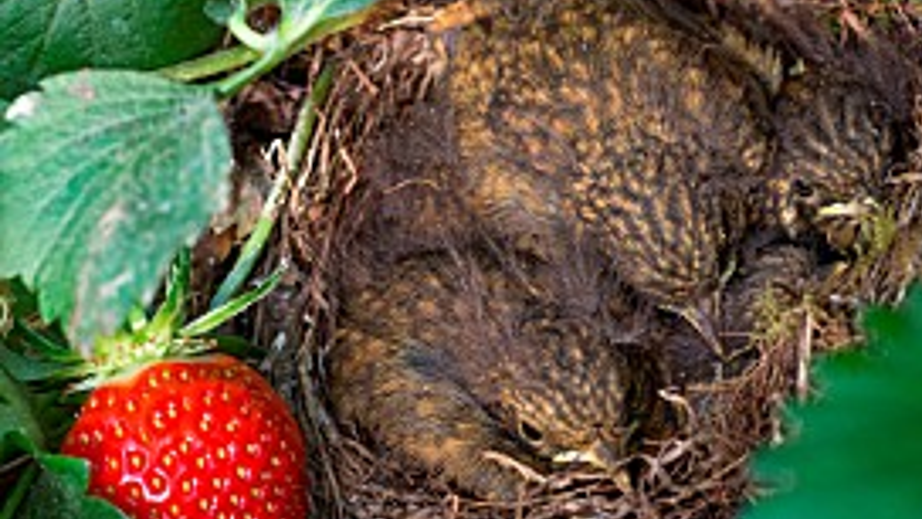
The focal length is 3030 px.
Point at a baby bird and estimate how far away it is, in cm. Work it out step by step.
Location: (608, 137)
Opposite edges: (479, 22), (727, 249)
Apparent size = sqrt((727 - 479)**2 + (249 - 22)**2) = 336 px
Real size ~ 5.3 cm
Depth = focal length * real size / apparent size = 3030 * 5.3 / 336 = 47.8 cm
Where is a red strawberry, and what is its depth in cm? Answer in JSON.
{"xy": [208, 496], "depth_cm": 44.1}
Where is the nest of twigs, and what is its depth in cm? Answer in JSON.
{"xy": [693, 483], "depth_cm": 46.9}
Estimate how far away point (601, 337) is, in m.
0.48
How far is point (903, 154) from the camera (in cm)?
47.7
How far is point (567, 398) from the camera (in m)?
0.47
